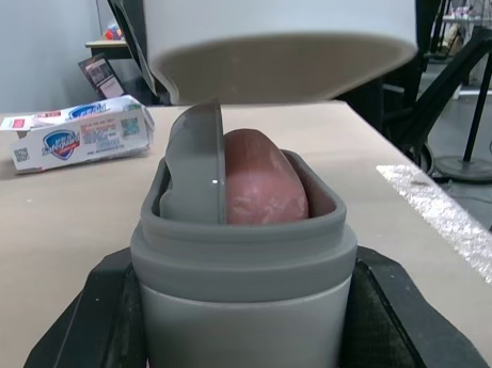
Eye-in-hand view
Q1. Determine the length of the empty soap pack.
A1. The real-world length of the empty soap pack comes to approximately 11.5 centimetres.

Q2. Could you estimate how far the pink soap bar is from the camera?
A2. The z-distance from the camera to the pink soap bar is 7.5 centimetres.

